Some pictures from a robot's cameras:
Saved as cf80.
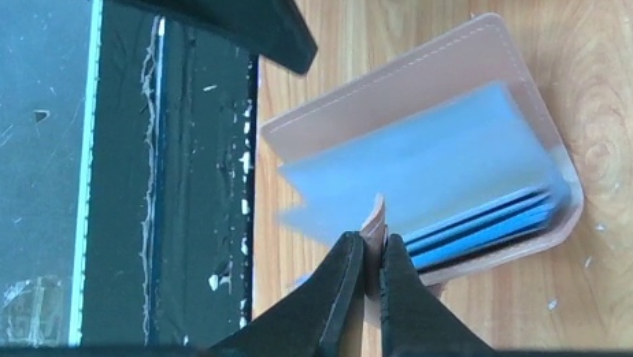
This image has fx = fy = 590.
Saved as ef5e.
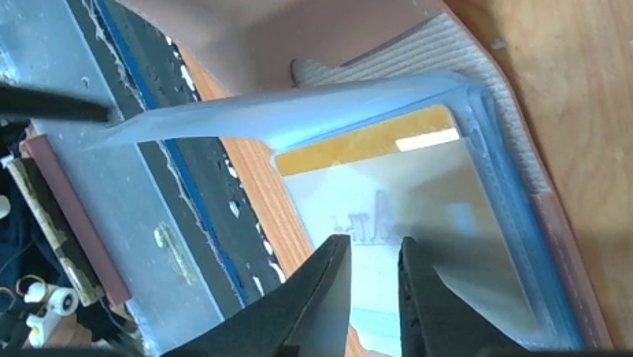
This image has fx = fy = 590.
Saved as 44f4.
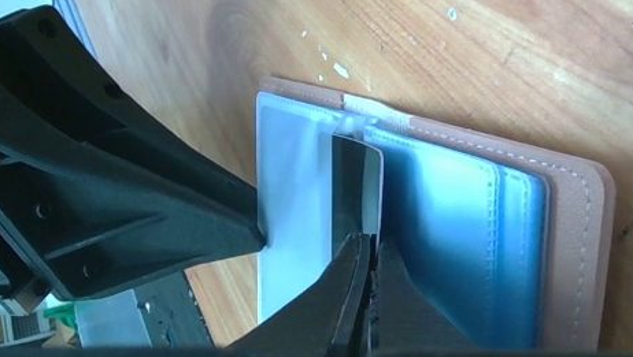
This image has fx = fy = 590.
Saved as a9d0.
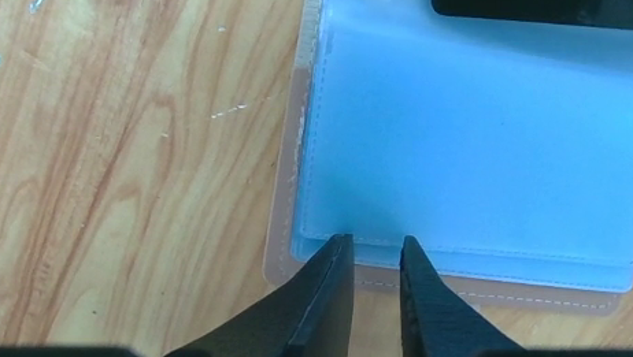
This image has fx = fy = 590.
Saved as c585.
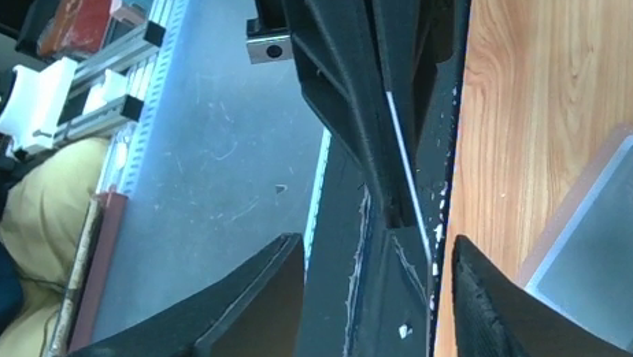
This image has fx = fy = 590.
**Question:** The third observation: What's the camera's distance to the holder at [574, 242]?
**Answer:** Depth: 10.8 centimeters.

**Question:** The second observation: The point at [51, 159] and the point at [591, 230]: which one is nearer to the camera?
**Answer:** The point at [591, 230] is closer.

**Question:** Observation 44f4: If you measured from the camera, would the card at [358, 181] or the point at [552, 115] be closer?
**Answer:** The point at [552, 115], I think.

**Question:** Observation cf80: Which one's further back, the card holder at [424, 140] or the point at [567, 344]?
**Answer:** It would be the point at [567, 344].

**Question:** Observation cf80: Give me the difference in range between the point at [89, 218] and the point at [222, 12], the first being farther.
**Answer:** It's 19.0 centimeters farther away.

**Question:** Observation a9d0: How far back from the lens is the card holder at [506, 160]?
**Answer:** Close to 14.0 centimeters.

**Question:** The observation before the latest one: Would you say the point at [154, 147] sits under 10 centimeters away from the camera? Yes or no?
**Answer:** no

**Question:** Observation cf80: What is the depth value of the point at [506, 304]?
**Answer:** It's 22.7 centimeters away.

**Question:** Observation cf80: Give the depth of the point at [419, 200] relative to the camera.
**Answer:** The camera is 16.7 centimeters from the point at [419, 200].

